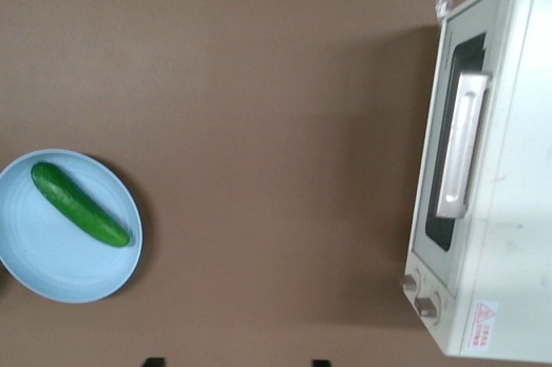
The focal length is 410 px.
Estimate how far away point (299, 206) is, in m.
0.585
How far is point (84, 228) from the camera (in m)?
0.561
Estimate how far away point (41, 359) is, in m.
0.664
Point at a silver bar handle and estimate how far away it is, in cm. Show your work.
Position in the image: (451, 205)
Edge pixels: (449, 217), (475, 72)
Size in pixels = sqrt((475 - 449)^2 + (217 - 72)^2) = 147 px
Physical size ≈ 13.3 cm
Depth = focal length * physical size / size in pixels = 410 * 13.3 / 147 = 37.1 cm
